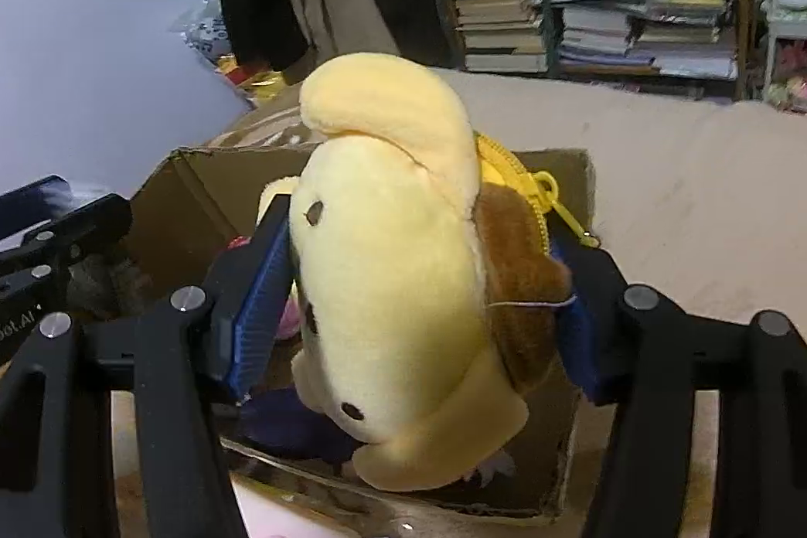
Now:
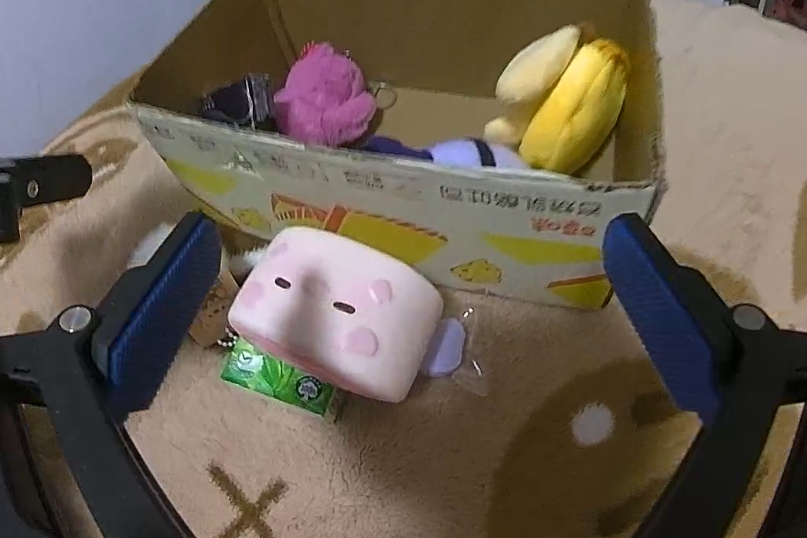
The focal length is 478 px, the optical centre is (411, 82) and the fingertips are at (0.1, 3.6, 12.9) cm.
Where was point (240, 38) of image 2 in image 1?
[171, 221]
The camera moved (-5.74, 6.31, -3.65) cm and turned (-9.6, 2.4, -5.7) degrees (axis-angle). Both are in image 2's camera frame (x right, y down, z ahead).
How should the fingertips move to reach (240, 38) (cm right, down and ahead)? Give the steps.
Match in image 1: (171, 221)
Lens distortion: too large to triangulate
Estimated depth ≈ 30.1 cm
Right of the camera ≈ -11.4 cm
Down from the camera ≈ -2.9 cm
Offset = (right, down, depth) − fingertips = (-11.4, -2.9, 30.1) − (0.1, 3.6, 12.9) = (-11.5, -6.5, 17.2) cm
Is that point where the fingertips would close? no
